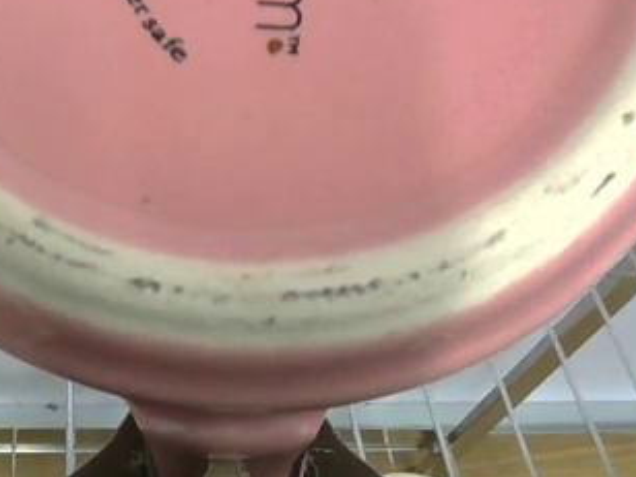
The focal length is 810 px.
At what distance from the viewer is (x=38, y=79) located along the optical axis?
0.234 feet

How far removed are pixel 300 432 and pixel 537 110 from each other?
0.132 feet

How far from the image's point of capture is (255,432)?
0.272 feet

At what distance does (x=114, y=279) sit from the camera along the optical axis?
0.067 meters

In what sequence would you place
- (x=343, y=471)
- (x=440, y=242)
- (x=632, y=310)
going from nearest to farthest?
(x=440, y=242) → (x=343, y=471) → (x=632, y=310)

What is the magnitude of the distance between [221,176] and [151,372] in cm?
1.8

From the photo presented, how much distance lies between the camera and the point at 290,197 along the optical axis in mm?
71

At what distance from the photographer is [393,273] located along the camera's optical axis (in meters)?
0.070

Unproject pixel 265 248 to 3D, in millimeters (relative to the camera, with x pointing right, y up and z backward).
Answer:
(-5, -1, -69)

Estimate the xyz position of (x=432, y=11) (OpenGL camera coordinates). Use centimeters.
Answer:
(1.0, 2.1, -7.8)

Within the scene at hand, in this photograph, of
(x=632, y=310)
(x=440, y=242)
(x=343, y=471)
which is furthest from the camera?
(x=632, y=310)

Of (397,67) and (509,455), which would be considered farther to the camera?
(509,455)

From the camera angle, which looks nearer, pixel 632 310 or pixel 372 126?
pixel 372 126

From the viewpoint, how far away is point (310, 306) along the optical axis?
0.069m

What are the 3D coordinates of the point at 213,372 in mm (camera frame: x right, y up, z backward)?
(-9, -12, -69)

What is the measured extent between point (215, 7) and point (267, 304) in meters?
0.028

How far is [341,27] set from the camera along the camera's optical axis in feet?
0.252

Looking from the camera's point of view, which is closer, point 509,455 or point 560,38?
point 560,38

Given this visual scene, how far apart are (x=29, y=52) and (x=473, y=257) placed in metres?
0.043

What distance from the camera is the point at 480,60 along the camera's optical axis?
0.077 metres

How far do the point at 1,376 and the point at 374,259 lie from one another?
1.635ft

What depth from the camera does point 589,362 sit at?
2.304 ft
